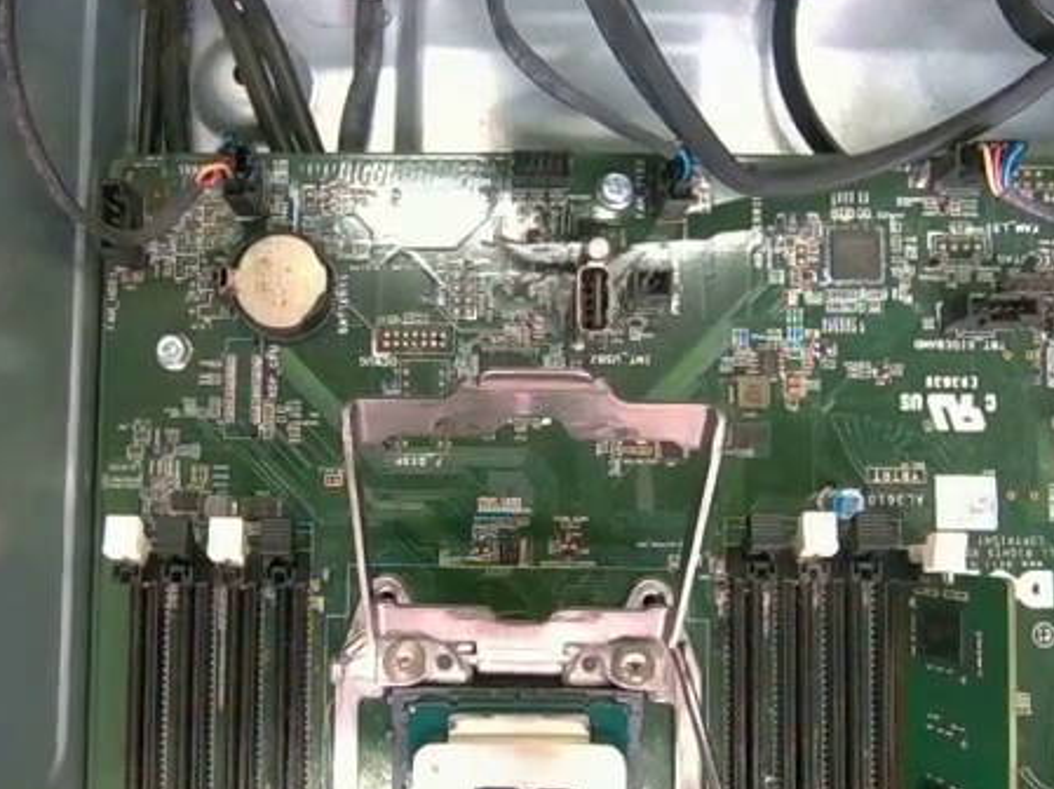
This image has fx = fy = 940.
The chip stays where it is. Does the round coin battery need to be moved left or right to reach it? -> right
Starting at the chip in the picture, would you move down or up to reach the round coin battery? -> up
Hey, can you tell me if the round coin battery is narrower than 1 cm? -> no
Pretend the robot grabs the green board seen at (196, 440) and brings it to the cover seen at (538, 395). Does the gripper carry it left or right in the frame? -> right
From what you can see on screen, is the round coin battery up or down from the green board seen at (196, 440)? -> up
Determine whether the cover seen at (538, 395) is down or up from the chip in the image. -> up
